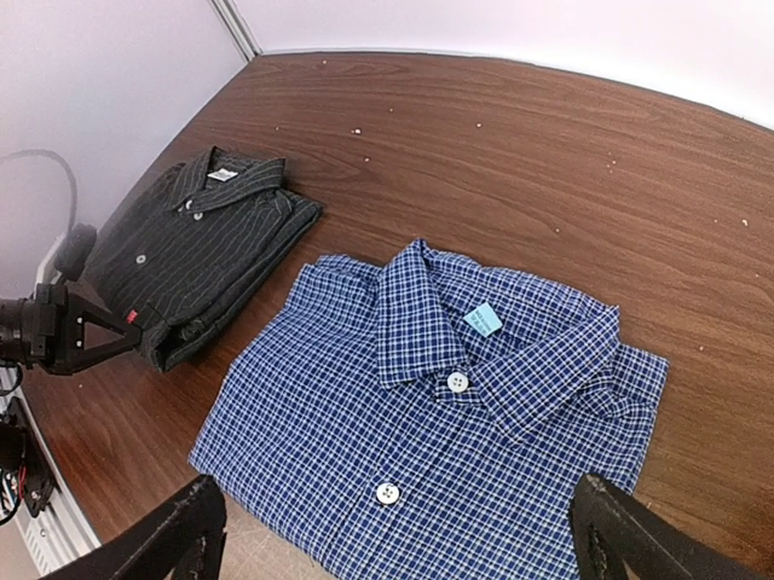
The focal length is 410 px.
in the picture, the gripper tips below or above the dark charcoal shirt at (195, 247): Below.
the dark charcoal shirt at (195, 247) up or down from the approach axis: Down.
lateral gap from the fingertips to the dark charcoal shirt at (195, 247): Left by 8.0in.
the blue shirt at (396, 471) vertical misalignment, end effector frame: Down by 3.9in.
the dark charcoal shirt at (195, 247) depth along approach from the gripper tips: 11.9in.
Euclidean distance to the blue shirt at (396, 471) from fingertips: 5.4in.
